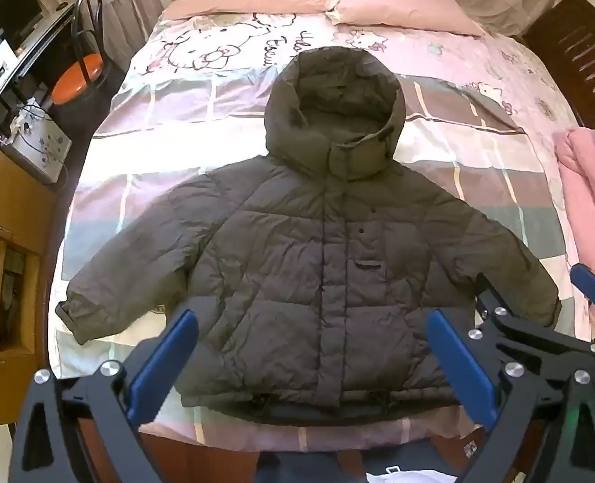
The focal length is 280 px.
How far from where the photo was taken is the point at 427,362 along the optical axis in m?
0.45

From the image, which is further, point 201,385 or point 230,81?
point 230,81

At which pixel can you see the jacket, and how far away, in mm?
[311, 260], 525 mm

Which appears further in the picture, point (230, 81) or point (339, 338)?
point (230, 81)

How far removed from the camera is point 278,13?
32.20 inches

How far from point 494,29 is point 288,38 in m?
1.19

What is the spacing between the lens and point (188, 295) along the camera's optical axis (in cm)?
49.8

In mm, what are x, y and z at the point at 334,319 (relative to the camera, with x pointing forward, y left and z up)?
(488, -66, -141)

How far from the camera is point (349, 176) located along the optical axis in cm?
55.8

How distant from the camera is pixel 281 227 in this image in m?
0.54

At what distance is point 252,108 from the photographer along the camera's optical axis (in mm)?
653

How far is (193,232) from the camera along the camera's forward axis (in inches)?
20.51

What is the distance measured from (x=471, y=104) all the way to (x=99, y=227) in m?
1.11

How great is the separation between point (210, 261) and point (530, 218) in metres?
0.81

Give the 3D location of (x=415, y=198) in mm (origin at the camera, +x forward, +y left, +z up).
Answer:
(566, -254, 92)

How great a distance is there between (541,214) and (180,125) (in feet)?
3.38

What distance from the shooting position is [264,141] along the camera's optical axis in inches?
24.46
